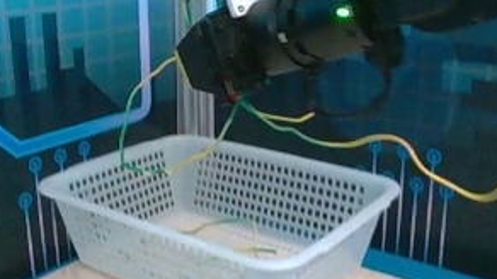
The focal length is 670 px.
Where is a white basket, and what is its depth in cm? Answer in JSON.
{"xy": [242, 235], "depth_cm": 84.8}
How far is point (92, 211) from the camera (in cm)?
68.8
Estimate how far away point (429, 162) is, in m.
0.776
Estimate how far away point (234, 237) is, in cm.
84.3
